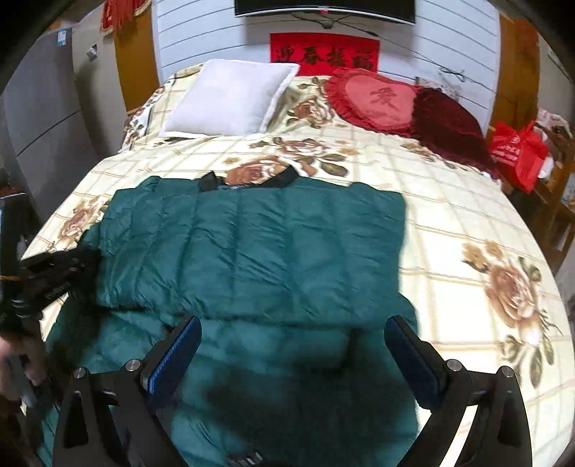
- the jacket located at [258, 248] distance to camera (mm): 195
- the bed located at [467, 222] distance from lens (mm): 320
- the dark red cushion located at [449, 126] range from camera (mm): 658
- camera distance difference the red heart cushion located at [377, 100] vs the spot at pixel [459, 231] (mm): 391
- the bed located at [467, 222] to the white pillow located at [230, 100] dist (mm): 751
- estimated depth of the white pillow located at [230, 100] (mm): 589
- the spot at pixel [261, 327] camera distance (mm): 168
